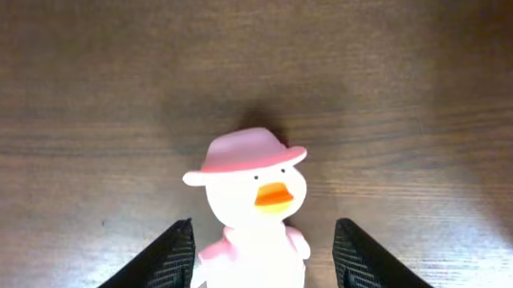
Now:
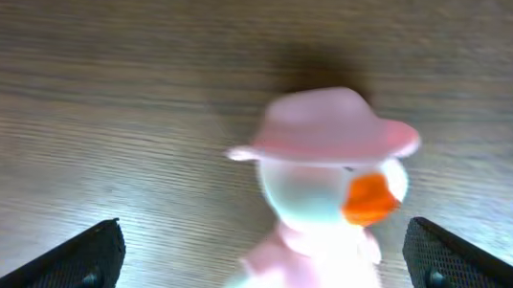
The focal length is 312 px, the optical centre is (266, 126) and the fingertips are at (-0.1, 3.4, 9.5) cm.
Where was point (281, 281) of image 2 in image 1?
[226, 265]
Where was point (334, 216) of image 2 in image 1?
[252, 211]
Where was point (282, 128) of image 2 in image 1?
[216, 156]
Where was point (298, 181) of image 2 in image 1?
[225, 191]
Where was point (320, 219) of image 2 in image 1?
[244, 215]
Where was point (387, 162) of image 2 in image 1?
[285, 172]
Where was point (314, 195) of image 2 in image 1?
[238, 199]
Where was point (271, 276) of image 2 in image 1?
[217, 261]
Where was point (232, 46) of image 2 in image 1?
[186, 104]
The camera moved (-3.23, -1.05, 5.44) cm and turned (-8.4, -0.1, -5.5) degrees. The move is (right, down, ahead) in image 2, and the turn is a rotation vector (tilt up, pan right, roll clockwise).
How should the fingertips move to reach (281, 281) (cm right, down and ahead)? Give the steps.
In image 1: (226, 265)
Lens distortion: small
Without the rotation = (226, 265) rotated by (8.4, 0.1, 5.5) degrees = (218, 209)
Disparity in y = 209 - 281 = -72 px
Pixels from centre = 209 - 126 = 83 px
Depth = (focal length * move down - pixels from centre * move ahead) / disparity = (312 * (-1.05) - 83 * 5.44) / (-72) = (-327.6 - 451.52) / (-72) = -779.12 / (-72) = 10.8 cm
Right of the camera = (x - centre x) * depth / focal length = (281 - 266) * 10.8 / 312 = 0.5 cm
Down from the camera = (y - centre y) * depth / focal length = (281 - 126) * 10.8 / 312 = 5.4 cm
From the fingertips = (right, down, depth) - fingertips = (0.5, 5.4, 10.8) - (-0.1, 3.4, 9.5) = (0.6, 2.0, 1.3) cm
Between the fingers? no
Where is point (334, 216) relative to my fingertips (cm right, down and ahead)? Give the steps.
In image 1: (252, 211)
Lens distortion: small
Without the rotation = (252, 211) rotated by (8.4, 0.1, 5.5) degrees = (247, 162)
Disparity in x = 247 - 334 = -87 px
Pixels from centre = 247 - 266 = -19 px
Depth = (focal length * move right - pixels from centre * move ahead) / disparity = (312 * (-3.23) - (-19) * 5.44) / (-87) = (-1007.76 - (-103.36)) / (-87) = -904.4 / (-87) = 10.4 cm
Right of the camera = (x - centre x) * depth / focal length = (334 - 266) * 10.4 / 312 = 2.3 cm
Down from the camera = (y - centre y) * depth / focal length = (216 - 126) * 10.4 / 312 = 3.0 cm
From the fingertips = (right, down, depth) - fingertips = (2.3, 3.0, 10.4) - (-0.1, 3.4, 9.5) = (2.4, -0.4, 0.9) cm
Between the fingers? maybe
